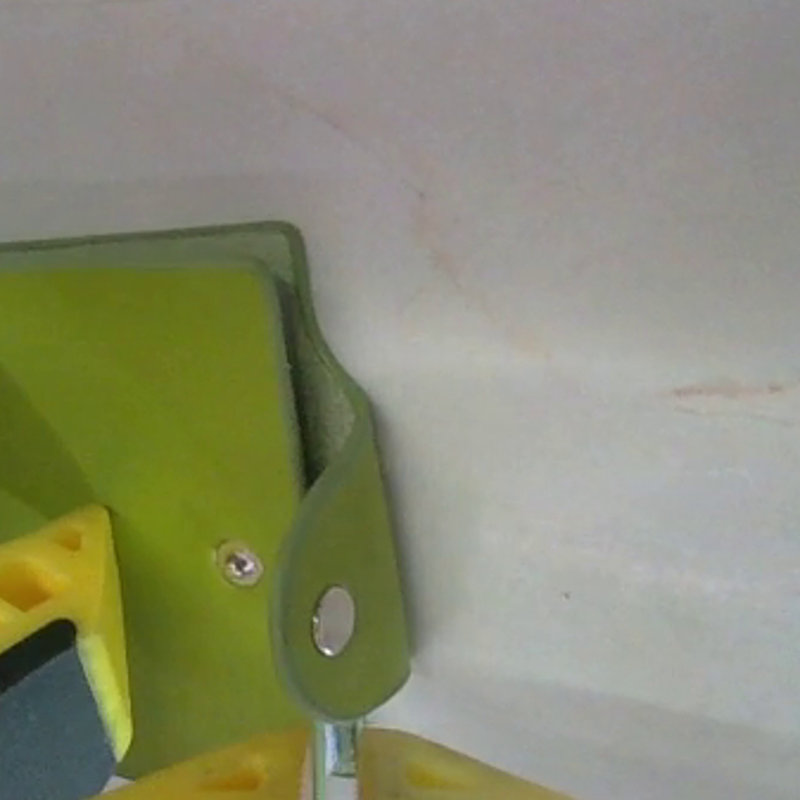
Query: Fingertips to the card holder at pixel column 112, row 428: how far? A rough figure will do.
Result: Approximately 8 centimetres
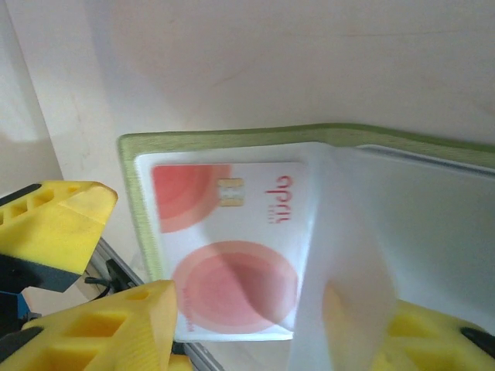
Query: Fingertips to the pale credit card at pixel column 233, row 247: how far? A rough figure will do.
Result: Approximately 3 centimetres
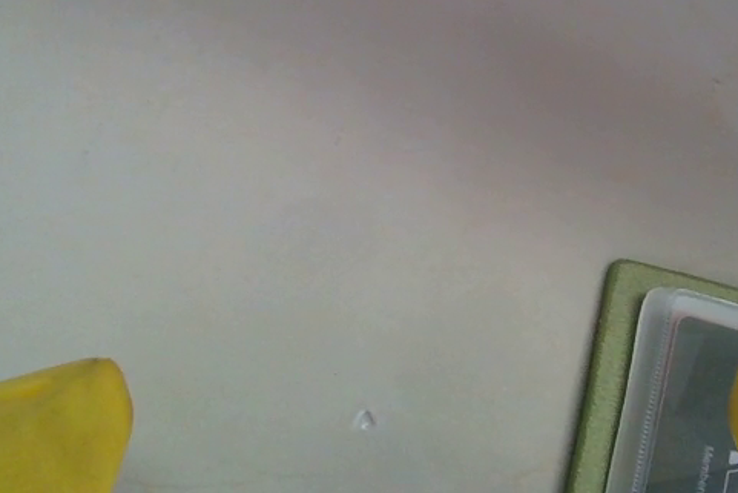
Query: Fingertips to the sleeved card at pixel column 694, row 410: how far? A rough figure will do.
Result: Approximately 9 centimetres
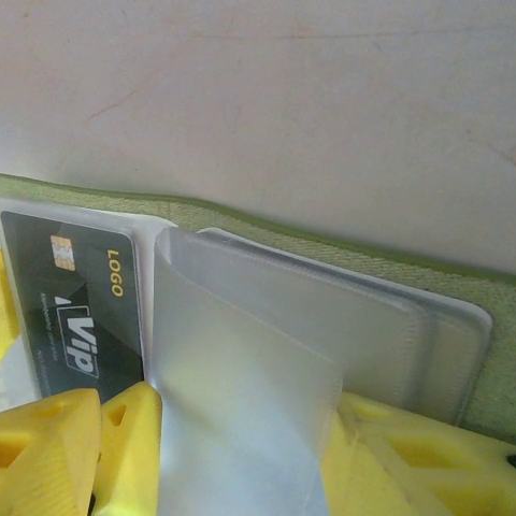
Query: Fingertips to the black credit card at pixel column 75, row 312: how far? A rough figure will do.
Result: Approximately 7 centimetres
